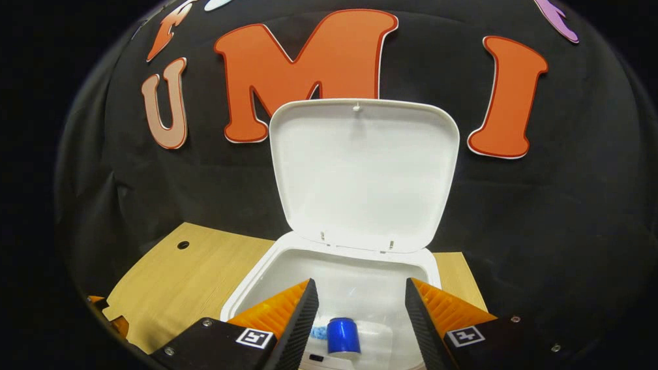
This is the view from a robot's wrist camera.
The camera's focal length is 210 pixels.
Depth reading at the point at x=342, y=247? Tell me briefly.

The point at x=342, y=247 sits about 25.3 cm away.

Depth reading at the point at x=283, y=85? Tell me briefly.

The point at x=283, y=85 sits about 31.8 cm away.

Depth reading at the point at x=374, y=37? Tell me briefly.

The point at x=374, y=37 sits about 24.4 cm away.

